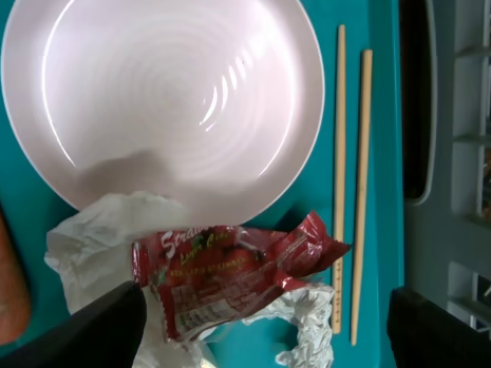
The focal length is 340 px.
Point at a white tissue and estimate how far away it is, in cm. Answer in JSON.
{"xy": [303, 308], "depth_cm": 21.7}
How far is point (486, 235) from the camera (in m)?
0.207
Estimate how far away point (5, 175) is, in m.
0.209
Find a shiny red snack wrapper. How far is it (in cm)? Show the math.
Location: (219, 269)
Opposite edges: (156, 293), (323, 223)
Apparent size = sqrt((323 - 156)^2 + (293 - 223)^2) = 181 px
Physical size: about 11.4 cm
Distance from the camera = focal length * physical size / apparent size = 340 * 11.4 / 181 = 21.4 cm
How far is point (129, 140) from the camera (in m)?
0.219
